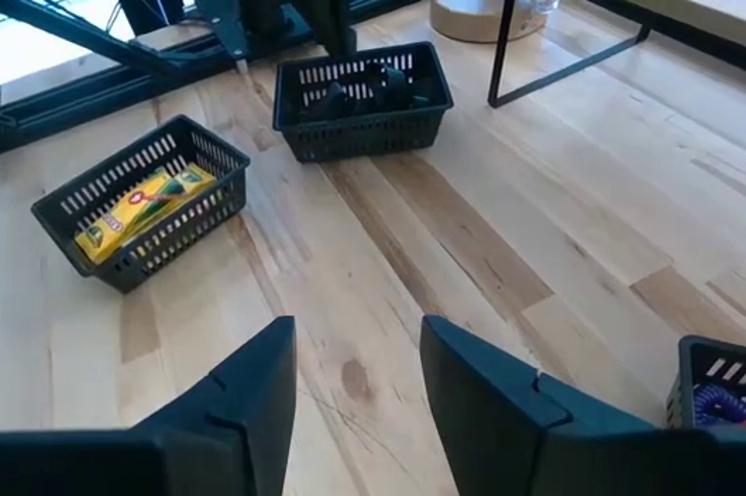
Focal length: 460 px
the small black basket @ (719, 364) forward offset from the fingertips along the tool axis	0.102 m
Fingers up or down in cam image for the small black basket @ (719, 364)	down
lateral move to align with the small black basket @ (719, 364)	0.192 m right
